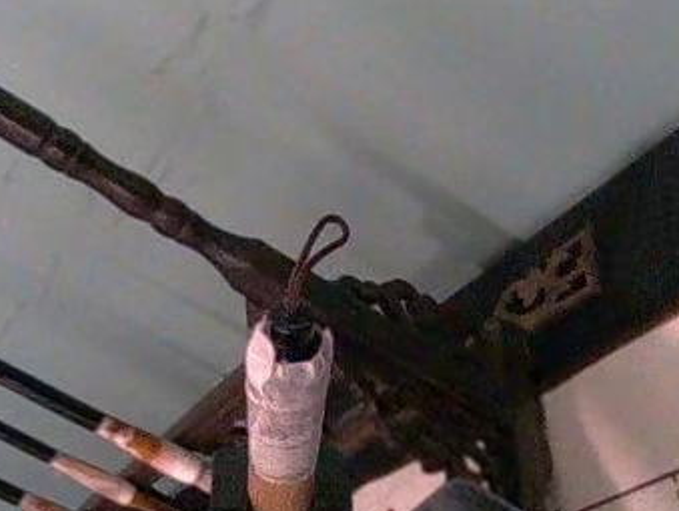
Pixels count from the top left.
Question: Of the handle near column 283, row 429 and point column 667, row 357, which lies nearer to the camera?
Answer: the handle near column 283, row 429

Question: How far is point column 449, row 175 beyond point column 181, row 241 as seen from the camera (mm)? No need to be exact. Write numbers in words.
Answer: one hundred twenty-one millimetres

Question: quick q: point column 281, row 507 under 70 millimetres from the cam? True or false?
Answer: false

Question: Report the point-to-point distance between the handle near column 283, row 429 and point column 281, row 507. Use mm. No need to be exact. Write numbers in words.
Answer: twenty-one millimetres

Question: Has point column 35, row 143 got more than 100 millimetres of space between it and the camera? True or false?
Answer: true

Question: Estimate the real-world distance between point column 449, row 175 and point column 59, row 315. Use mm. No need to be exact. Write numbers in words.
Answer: two hundred fifty-three millimetres

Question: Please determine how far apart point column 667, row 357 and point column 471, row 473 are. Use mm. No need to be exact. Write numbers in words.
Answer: seventy-six millimetres

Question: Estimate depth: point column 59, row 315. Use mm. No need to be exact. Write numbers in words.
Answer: four hundred sixty-eight millimetres

